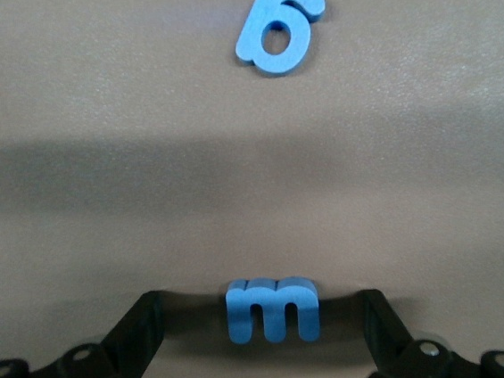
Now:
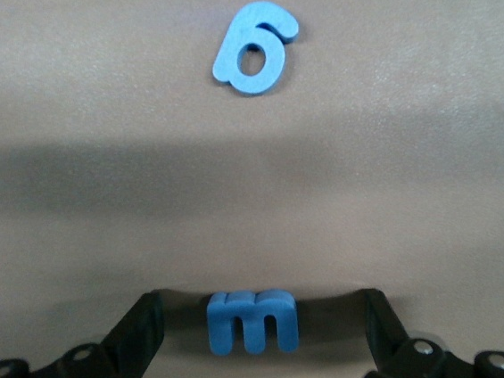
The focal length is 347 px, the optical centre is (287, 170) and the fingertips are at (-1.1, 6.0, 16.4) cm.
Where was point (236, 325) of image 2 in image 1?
[256, 312]
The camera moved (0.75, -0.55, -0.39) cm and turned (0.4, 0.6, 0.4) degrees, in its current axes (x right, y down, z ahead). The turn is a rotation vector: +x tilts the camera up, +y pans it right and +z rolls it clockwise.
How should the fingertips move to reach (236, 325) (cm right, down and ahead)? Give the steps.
Match in image 1: (256, 312)
Lens distortion: small
Without the rotation = (256, 312) rotated by (-0.4, -0.6, -0.4) degrees = (253, 315)
Shift in x = 253 - 236 = 17 px
Pixels from centre = 253 - 287 = -34 px
Depth = (focal length · move right - pixels from centre · move ahead) / shift = (347 · 0.75 - (-34) · (-0.39)) / 17 = (260.25 - 13.26) / 17 = 246.99 / 17 = 14.5 cm
Right of the camera = (x - centre x) · depth / focal length = (236 - 287) · 14.5 / 347 = -2.1 cm
Down from the camera = (y - centre y) · depth / focal length = (325 - 170) · 14.5 / 347 = 6.5 cm
Offset = (right, down, depth) - fingertips = (-2.1, 6.5, 14.5) - (-1.1, 6.0, 16.4) = (-1.0, 0.5, -1.9) cm
Between the fingers? yes
